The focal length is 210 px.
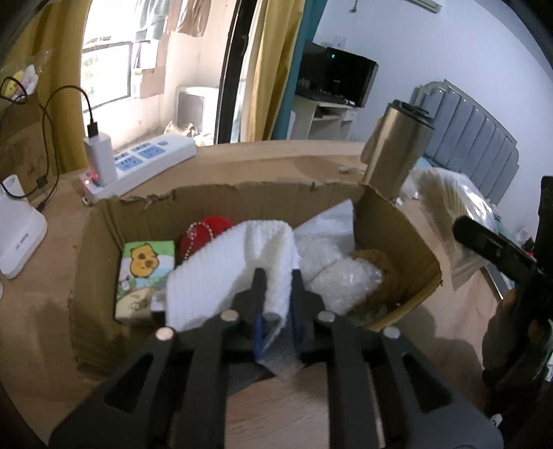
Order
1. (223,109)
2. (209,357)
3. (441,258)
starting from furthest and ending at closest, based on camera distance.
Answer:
(223,109)
(441,258)
(209,357)

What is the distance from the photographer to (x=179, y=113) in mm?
2008

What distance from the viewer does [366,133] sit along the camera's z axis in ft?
5.95

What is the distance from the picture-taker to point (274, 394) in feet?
0.37

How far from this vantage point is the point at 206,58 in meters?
1.76

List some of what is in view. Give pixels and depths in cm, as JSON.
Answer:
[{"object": "cardboard box", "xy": [408, 228], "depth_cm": 17.4}, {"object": "white cloth", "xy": [235, 266], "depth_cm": 11.4}]

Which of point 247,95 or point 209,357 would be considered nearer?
point 209,357

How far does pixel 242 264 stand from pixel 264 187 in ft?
0.24

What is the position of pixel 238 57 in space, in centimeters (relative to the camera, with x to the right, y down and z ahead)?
(-18.9, -85.1, 83.4)

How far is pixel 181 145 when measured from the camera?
288 mm

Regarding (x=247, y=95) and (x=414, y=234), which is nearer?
(x=414, y=234)

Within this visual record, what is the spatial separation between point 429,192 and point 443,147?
7.066ft

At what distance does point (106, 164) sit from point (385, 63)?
216.1 cm

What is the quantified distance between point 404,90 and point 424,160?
0.70 meters

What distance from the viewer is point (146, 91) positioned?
157.5 cm

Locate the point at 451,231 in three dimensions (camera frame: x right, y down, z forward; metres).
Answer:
(0.120, 0.006, 0.107)

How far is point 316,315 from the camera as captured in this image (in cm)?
7.8

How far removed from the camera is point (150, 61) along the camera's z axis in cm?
138.2
